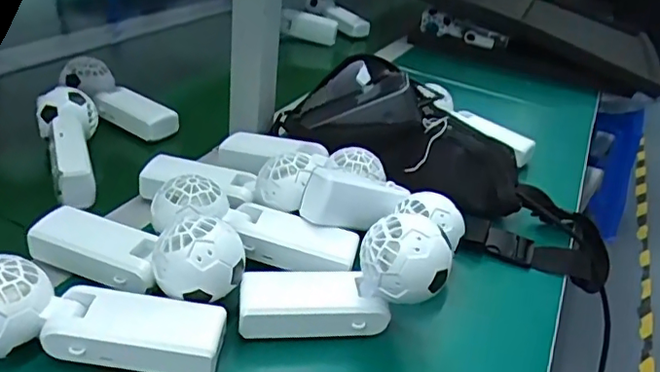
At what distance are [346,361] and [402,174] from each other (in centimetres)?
23.7

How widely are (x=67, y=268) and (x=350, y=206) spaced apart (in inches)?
8.95

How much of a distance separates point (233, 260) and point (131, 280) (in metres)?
0.081

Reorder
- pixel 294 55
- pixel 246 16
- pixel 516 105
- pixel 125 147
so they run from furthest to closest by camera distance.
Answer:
pixel 294 55 → pixel 516 105 → pixel 125 147 → pixel 246 16

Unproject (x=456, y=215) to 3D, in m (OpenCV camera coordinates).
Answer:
(0.105, 0.025, 0.459)

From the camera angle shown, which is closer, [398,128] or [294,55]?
[398,128]

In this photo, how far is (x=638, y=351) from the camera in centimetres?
153.6

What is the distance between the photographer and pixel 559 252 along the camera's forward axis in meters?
0.517

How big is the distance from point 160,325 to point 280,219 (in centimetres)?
14.1

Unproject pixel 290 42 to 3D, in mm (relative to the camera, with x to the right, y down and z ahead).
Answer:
(-78, -286, 1095)

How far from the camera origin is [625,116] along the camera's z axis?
198.1cm

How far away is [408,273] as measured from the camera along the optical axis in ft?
1.190

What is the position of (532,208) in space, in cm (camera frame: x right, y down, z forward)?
(20.5, 2.3, 55.7)

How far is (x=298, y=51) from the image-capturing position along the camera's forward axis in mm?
1095

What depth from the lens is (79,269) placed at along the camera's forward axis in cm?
41.5

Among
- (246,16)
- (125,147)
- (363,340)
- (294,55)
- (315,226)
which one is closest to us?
(363,340)

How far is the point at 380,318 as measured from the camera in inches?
15.62

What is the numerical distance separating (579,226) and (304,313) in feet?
1.089

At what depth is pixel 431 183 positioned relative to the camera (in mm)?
563

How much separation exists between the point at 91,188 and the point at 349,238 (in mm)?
240

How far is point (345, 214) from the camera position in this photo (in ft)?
1.536

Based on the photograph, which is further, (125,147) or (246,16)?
(125,147)

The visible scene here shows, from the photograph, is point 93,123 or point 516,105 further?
point 516,105
